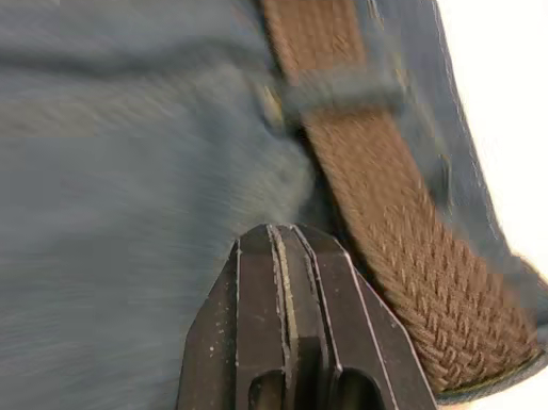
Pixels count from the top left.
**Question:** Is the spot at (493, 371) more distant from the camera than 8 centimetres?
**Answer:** yes

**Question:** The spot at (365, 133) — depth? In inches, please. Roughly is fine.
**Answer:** about 5 inches

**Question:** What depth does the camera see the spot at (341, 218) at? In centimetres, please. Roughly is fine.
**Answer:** about 12 centimetres

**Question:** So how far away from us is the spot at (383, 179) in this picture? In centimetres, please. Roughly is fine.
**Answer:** about 13 centimetres

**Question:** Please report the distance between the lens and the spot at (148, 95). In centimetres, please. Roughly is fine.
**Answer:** about 12 centimetres

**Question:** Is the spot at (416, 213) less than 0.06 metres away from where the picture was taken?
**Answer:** no

